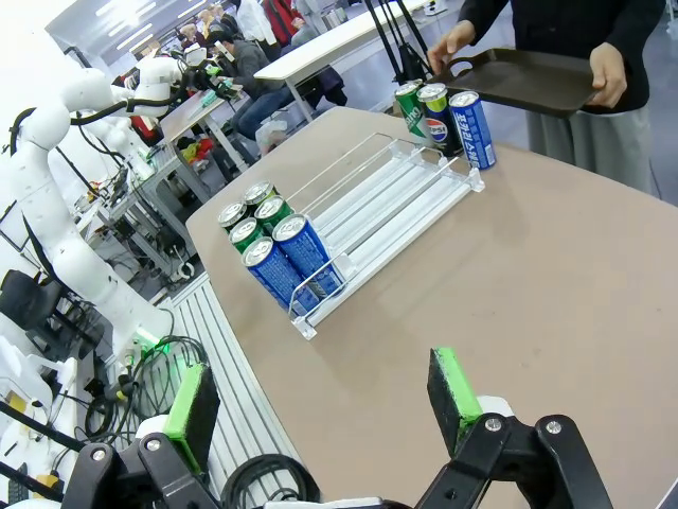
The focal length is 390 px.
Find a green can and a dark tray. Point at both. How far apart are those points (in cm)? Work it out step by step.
Green can: pixel (273, 209), depth ≈ 56.5 cm
Dark tray: pixel (528, 80), depth ≈ 64.7 cm
Offset across the image ≈ 55.5 cm
Depth offset = 64.7 − 56.5 = 8.2 cm
Distance = √(offset across the image² + depth offset²) = √(55.5² + 8.2²) = 56.1 cm
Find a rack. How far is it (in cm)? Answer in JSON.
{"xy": [389, 188], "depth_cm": 70.8}
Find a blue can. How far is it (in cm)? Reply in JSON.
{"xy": [464, 105], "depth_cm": 55.2}
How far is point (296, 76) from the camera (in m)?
1.879
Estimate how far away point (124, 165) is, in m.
2.332
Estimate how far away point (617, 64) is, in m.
0.495
